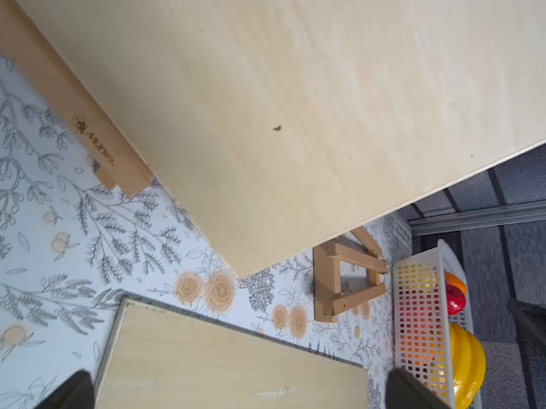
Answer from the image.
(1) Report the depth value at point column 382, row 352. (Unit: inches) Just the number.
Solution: 23.8
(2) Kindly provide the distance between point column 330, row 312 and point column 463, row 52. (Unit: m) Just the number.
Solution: 0.339
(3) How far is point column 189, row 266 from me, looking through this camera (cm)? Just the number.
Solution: 29.2
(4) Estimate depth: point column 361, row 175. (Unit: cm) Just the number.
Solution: 22.0
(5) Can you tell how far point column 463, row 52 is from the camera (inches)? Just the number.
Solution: 7.3
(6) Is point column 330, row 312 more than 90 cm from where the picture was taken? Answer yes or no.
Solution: no
